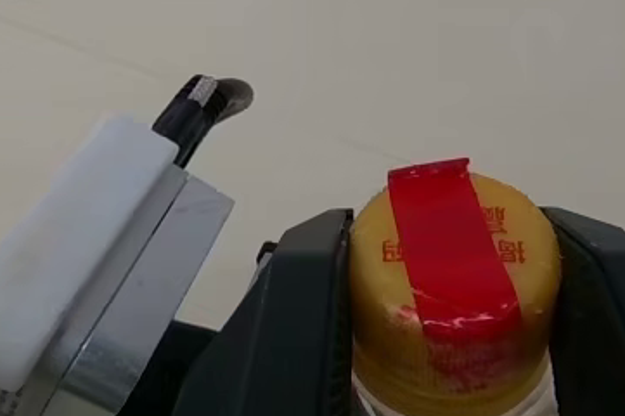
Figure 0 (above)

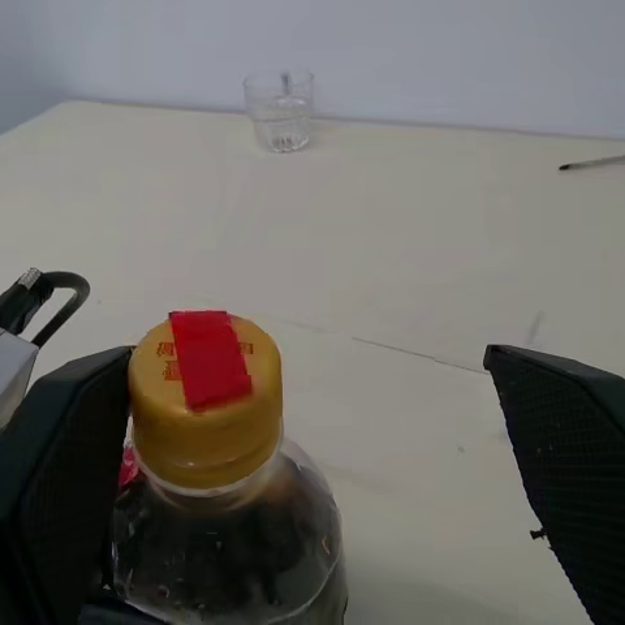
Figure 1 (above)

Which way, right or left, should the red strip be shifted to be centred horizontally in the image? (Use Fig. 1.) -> Right.
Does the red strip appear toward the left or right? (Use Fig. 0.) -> Right.
